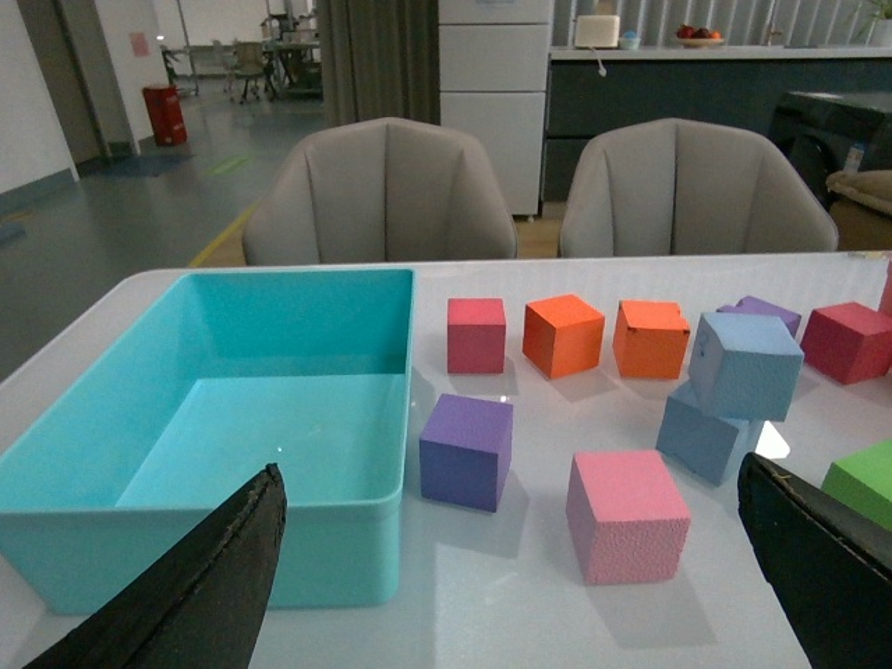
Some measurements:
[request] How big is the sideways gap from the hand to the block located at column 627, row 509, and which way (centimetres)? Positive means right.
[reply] +10.2
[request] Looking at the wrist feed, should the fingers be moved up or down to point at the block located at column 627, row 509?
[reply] down
